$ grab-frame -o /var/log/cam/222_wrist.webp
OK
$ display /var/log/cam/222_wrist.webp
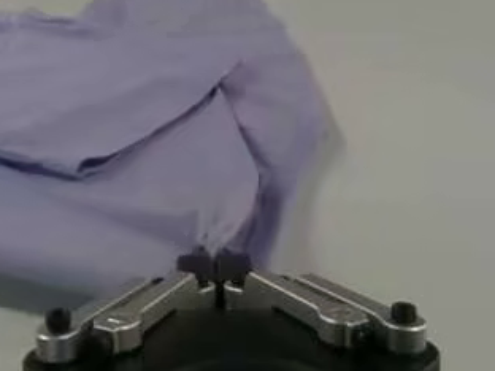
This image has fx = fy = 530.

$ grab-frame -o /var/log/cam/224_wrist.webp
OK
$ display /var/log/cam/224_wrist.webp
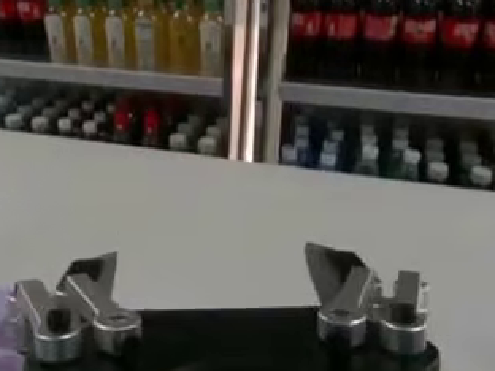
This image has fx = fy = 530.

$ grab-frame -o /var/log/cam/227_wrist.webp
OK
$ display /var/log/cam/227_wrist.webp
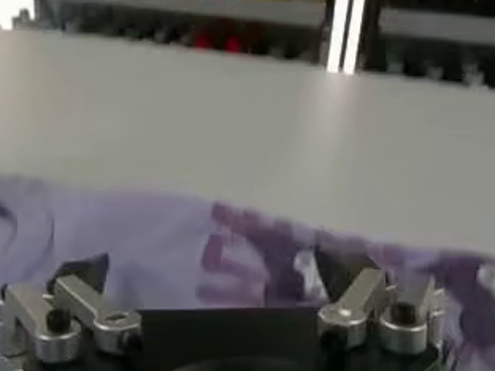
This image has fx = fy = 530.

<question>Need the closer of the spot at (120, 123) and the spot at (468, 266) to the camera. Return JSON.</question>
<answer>{"value": "spot at (468, 266)"}</answer>
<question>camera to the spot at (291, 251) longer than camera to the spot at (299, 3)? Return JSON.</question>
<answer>{"value": false}</answer>
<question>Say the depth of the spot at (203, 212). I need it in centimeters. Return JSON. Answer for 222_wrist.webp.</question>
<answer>{"value_cm": 28.2}</answer>
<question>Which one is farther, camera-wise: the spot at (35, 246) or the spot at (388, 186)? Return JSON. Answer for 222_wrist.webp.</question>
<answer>{"value": "spot at (388, 186)"}</answer>
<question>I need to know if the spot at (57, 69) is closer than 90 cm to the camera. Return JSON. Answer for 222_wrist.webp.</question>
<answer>{"value": true}</answer>
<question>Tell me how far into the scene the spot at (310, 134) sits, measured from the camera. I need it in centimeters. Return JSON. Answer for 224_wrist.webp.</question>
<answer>{"value_cm": 126.3}</answer>
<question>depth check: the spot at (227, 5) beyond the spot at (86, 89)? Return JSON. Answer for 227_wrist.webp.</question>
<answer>{"value": true}</answer>
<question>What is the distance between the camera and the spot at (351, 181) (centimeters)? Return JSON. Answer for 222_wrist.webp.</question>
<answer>{"value_cm": 31.7}</answer>
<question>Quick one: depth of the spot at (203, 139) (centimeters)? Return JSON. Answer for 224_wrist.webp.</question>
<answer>{"value_cm": 118.1}</answer>
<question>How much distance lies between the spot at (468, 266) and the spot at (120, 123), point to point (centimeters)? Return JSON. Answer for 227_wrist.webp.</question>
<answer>{"value_cm": 27.2}</answer>
